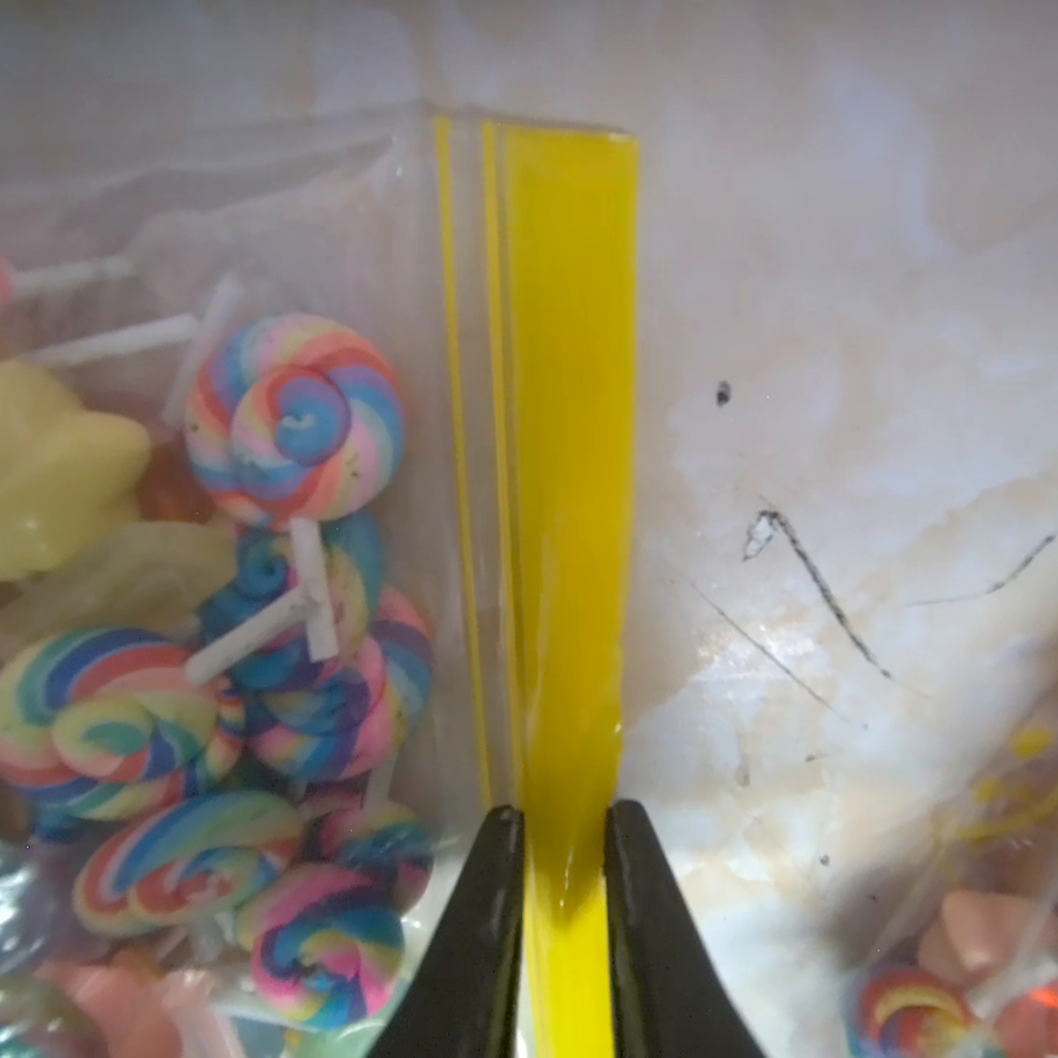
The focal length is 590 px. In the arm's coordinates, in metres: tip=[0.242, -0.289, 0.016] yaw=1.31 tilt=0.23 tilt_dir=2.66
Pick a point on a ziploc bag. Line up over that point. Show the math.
Ziploc bag: pixel (99, 550)
Spot straight below the gripper: (555, 846)
Error right in the image ≈ -0.056 m
Error up in the image ≈ 0.050 m
Image right, in the arm's axes = (cos(yaw), sin(yaw)) = (cos(1.31), sin(1.31)) = (0.258, 0.966)
Image up, in the arm's axes = (-sin(yaw), cos(yaw)) = (-0.966, 0.258)
Move = error right × image right + error up × image up = -0.056 × (0.258, 0.966) + 0.050 × (-0.966, 0.258) = (-0.063, -0.041) m
Goal = tip + move = (0.242, -0.289) + (-0.063, -0.041) = (0.179, -0.330) m
Distance to move = √((-0.063)² + (-0.041)²) = 0.075 m
Lined up already (within 0.02 m)? 0.075 ≥ 0.02, so no
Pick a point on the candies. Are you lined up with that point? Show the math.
Candies: pixel (292, 432)
Spot straight below the gripper: (555, 846)
Error right in the image ≈ -0.032 m
Error up in the image ≈ 0.063 m
Image right, in the arm's axes = (cos(yaw), sin(yaw)) = (cos(1.31), sin(1.31)) = (0.258, 0.966)
Image up, in the arm's axes = (-sin(yaw), cos(yaw)) = (-0.966, 0.258)
Move = error right × image right + error up × image up = -0.032 × (0.258, 0.966) + 0.063 × (-0.966, 0.258) = (-0.069, -0.015) m
Goal = tip + move = (0.242, -0.289) + (-0.069, -0.015) = (0.173, -0.304) m
Distance to move = √((-0.069)² + (-0.015)²) = 0.071 m
Lined up (within 0.02 m)? 0.071 ≥ 0.02, so no
